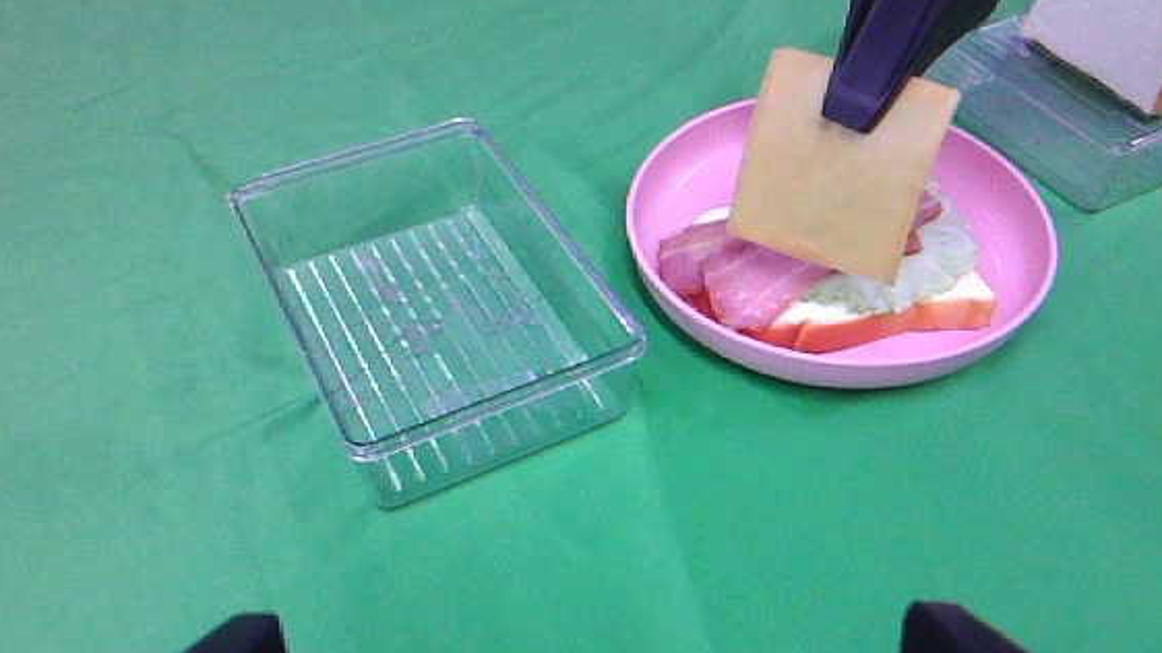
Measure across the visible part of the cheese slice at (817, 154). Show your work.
Actual size ~ 7.9 cm
Endpoints: (749, 133), (922, 188)
Size in pixels = sqrt((922 - 749)**2 + (188 - 133)**2) = 182 px
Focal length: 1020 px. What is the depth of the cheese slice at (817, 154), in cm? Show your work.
Depth = focal length * actual size / size in pixels = 1020 * 7.9 / 182 = 44.3 cm
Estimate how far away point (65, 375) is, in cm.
48.8
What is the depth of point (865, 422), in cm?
46.5
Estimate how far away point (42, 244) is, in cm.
55.0
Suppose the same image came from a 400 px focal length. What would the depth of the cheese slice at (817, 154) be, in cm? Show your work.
Depth = focal length * actual size / size in pixels = 400 * 7.9 / 182 = 17.4 cm
